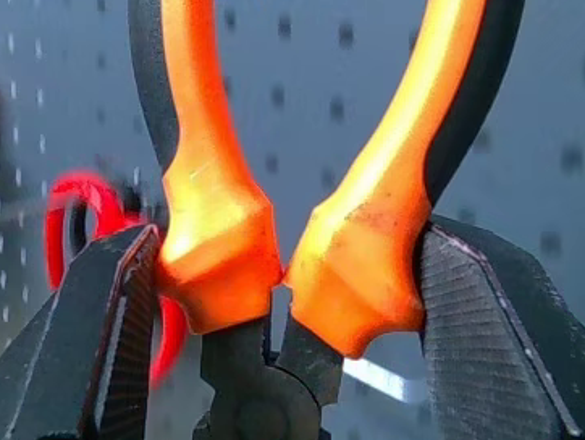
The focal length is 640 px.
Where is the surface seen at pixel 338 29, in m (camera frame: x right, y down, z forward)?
(0.014, -0.058, 0.197)

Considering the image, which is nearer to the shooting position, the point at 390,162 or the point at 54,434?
the point at 54,434

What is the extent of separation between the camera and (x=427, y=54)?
0.087 metres

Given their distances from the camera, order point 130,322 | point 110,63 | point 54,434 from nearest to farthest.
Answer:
point 54,434 < point 130,322 < point 110,63

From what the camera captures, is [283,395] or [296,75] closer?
[283,395]

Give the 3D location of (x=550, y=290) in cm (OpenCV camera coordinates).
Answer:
(3.0, 0.8, 7.9)

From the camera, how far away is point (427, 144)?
0.089 metres

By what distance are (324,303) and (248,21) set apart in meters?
0.147

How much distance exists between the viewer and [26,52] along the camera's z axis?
29.7 cm

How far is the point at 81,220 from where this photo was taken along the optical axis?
0.270 metres

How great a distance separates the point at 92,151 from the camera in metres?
0.286

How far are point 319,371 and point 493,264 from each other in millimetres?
31

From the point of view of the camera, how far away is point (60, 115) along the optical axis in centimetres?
29.4

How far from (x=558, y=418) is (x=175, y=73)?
0.210 feet

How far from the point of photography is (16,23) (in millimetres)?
295

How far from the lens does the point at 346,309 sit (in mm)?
93

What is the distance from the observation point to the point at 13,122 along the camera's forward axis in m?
0.320

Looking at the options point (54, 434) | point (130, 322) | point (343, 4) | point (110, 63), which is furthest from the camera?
point (110, 63)

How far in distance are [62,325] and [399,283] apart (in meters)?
0.047

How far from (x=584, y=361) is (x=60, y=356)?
0.055 m

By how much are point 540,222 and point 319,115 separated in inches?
2.88

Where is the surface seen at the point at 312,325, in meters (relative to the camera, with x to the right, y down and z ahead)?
(0.003, 0.016, 0.096)

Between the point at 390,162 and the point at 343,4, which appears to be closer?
the point at 390,162
